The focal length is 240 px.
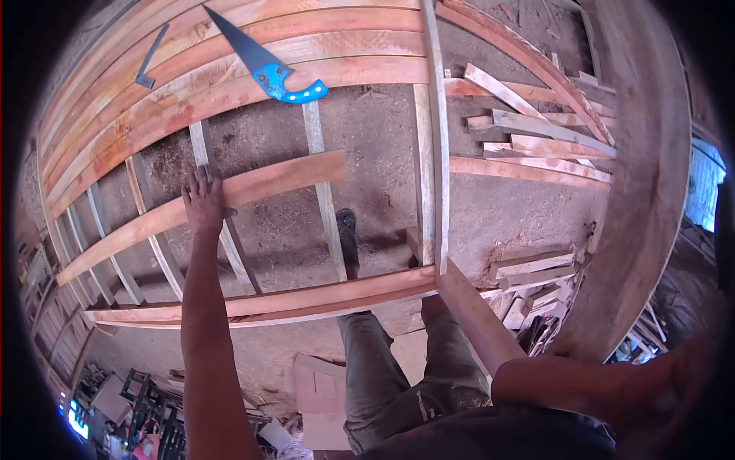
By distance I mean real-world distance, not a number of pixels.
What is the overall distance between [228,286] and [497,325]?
111.6 centimetres

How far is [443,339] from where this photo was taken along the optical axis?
0.657 meters

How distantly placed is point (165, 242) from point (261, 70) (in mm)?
628

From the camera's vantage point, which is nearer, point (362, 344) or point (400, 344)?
point (362, 344)

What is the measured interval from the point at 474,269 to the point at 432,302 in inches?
21.20

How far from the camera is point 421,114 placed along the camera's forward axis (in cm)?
53.1

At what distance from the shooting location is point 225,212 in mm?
490

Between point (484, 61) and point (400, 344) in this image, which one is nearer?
point (484, 61)

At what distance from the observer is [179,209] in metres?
0.461

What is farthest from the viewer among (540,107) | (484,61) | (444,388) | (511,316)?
(511,316)

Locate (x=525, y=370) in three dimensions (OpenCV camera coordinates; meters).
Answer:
(0.185, 0.165, 0.209)

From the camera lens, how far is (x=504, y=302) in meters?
1.369

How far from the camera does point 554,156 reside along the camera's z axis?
970 mm

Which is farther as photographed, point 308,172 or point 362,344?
point 362,344

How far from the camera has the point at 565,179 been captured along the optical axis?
108.2 cm

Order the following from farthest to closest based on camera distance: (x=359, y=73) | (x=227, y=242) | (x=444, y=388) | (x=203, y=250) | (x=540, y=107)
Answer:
(x=540, y=107) → (x=227, y=242) → (x=444, y=388) → (x=359, y=73) → (x=203, y=250)

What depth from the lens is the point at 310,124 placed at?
0.494 meters

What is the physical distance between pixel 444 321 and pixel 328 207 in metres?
0.513

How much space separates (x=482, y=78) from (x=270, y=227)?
1.084 meters

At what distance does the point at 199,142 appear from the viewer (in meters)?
0.433

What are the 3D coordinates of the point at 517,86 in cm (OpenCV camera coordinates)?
(66.0, -68.5, 76.8)

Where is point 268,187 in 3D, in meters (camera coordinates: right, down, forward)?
(-0.250, -0.112, 0.505)

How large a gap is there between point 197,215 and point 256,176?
0.544 ft
